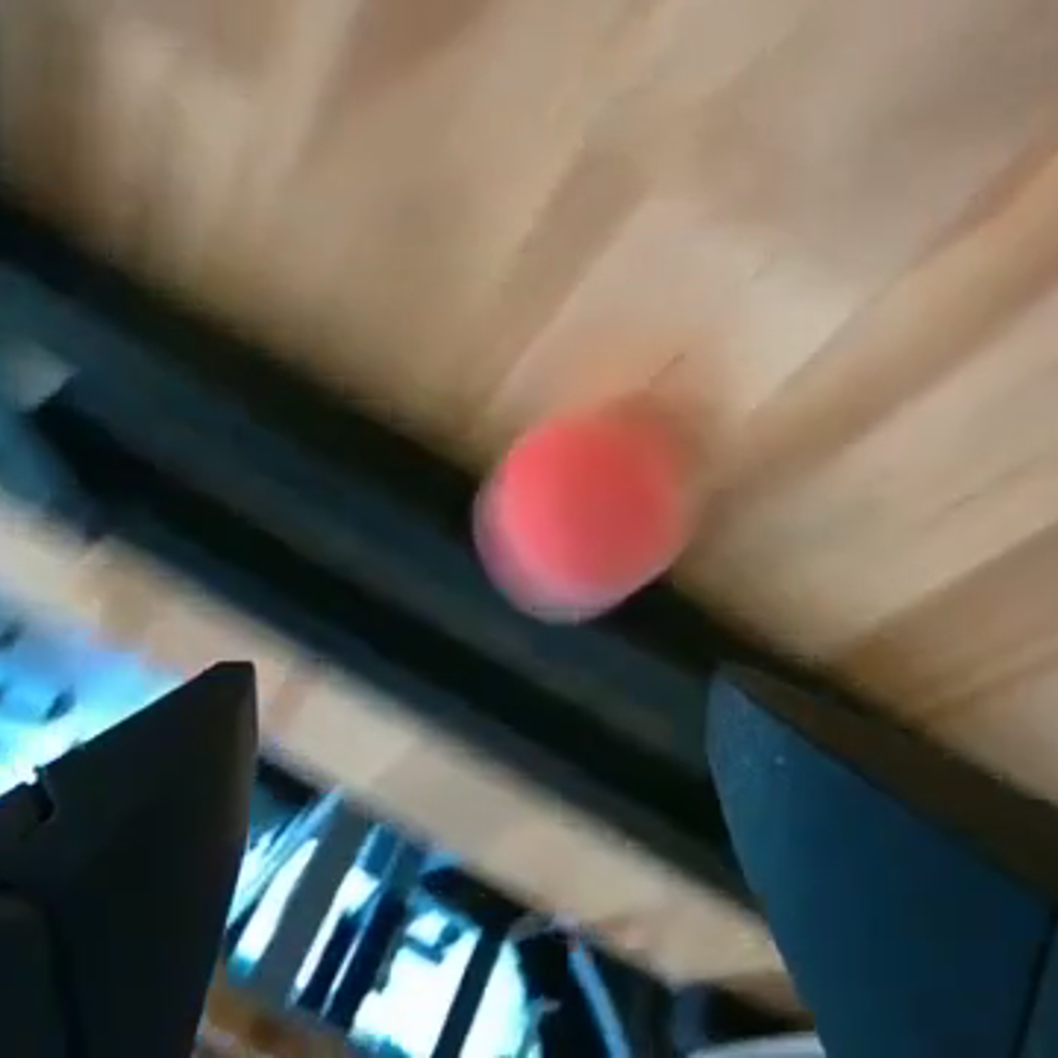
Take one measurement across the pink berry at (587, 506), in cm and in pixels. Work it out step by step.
Actual span ≈ 3.5 cm
Opposite edges: (587, 404), (587, 618)
Span in the image = 618 − 404 = 214 px
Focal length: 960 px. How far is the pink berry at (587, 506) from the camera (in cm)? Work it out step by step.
Depth = focal length × actual span / span in the image = 960 × 3.5 / 214 = 15.7 cm
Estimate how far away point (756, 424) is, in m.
0.147
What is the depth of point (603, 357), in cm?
15.0
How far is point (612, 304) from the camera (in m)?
0.142
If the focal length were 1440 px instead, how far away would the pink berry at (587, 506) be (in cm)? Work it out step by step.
Depth = focal length × actual span / span in the image = 1440 × 3.5 / 214 = 23.6 cm
